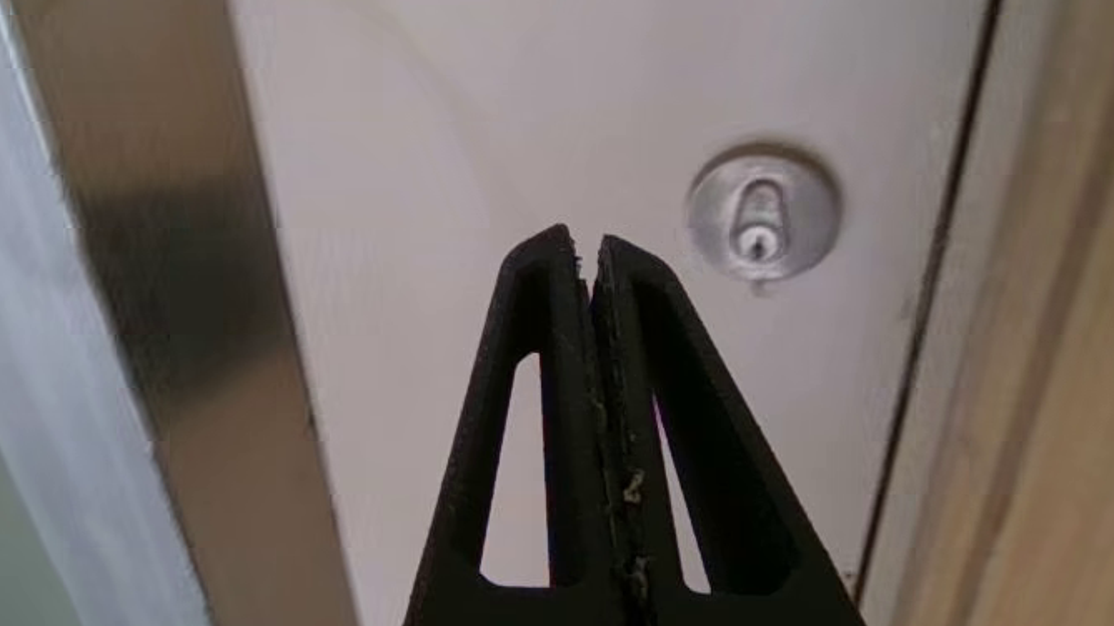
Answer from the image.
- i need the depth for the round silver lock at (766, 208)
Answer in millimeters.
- That's 354 mm.
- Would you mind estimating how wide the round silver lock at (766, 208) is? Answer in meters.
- It's about 0.050 m across.
